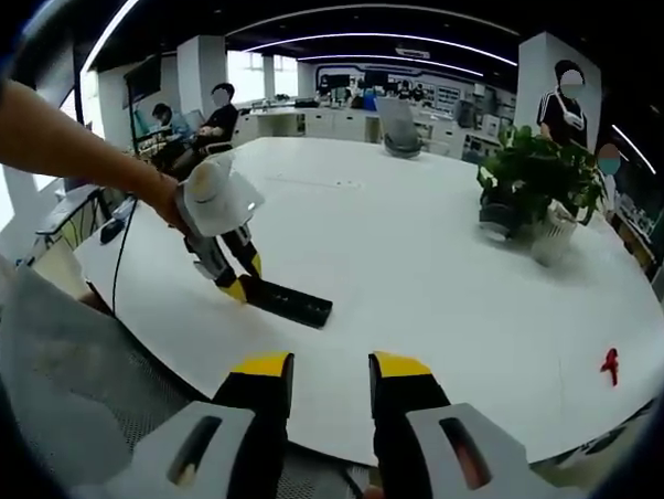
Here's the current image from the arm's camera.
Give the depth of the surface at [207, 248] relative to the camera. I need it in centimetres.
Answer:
24.5cm, roughly.
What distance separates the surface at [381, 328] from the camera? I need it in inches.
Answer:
It's roughly 11.4in from the lens.
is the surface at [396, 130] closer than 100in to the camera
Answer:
yep
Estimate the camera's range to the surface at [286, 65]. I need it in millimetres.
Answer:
Its depth is about 4334mm.
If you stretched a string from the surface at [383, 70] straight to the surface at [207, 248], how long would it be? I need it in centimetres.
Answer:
Roughly 574.1cm in a straight line.
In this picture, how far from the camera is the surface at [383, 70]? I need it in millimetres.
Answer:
4064mm or so.
